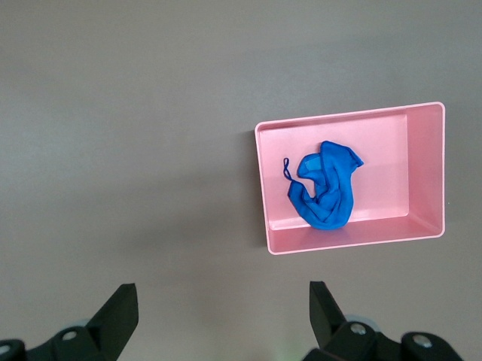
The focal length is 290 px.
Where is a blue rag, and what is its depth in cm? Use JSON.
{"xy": [325, 189], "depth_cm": 59.0}
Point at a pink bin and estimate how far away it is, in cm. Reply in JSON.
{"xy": [422, 173], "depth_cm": 56.2}
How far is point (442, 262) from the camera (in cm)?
63.8
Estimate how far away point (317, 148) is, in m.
0.598
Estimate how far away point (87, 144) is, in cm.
60.6
